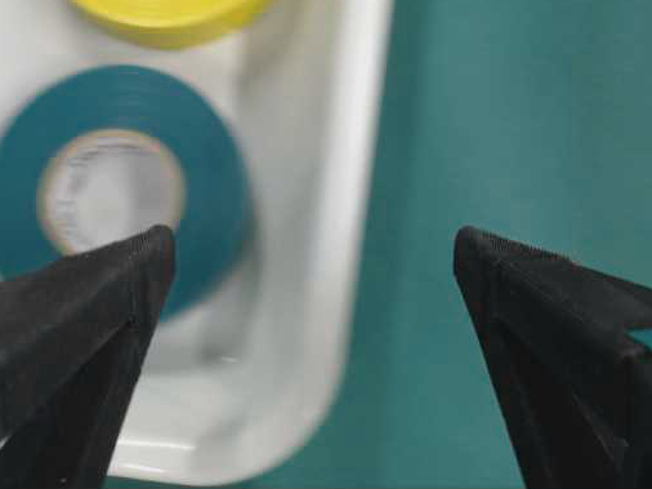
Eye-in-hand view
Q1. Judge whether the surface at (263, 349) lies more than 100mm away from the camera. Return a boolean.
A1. True

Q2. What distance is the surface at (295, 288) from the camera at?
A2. Somewhere near 212mm.

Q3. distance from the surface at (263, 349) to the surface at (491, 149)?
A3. Estimated: 85mm.

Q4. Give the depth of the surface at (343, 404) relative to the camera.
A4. Looks like 225mm.

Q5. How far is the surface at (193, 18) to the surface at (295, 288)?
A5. It comes to 78mm.

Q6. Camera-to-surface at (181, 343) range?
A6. Roughly 230mm.

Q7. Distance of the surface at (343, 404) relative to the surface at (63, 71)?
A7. Close to 126mm.

